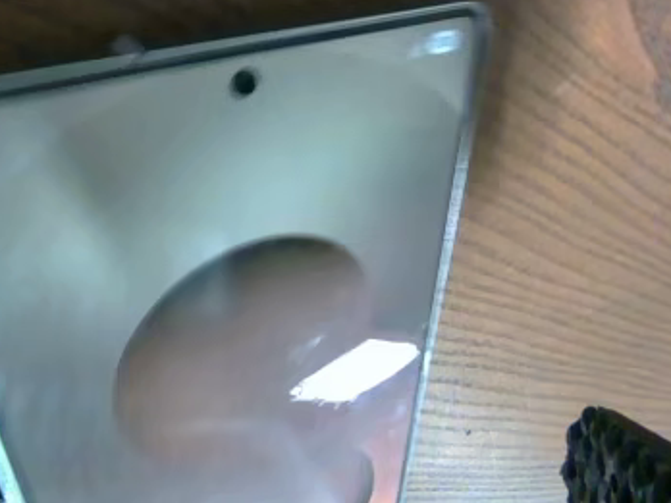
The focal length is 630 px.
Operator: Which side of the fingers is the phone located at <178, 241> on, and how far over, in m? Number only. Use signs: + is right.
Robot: -0.014
